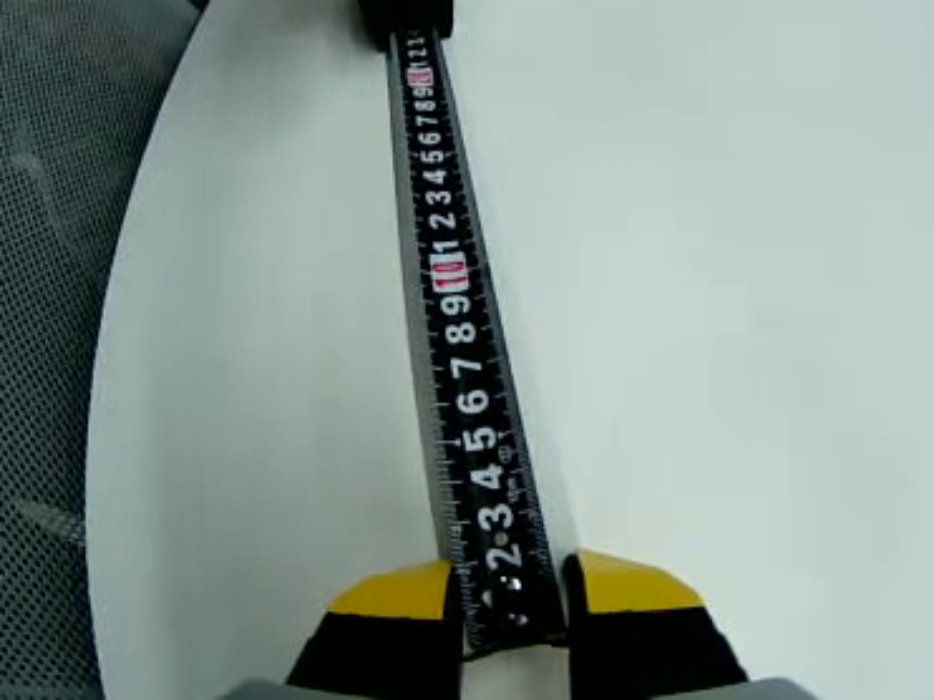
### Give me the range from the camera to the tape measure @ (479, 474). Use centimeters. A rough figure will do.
13 centimeters

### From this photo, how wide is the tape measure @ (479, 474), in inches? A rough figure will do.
1 inch

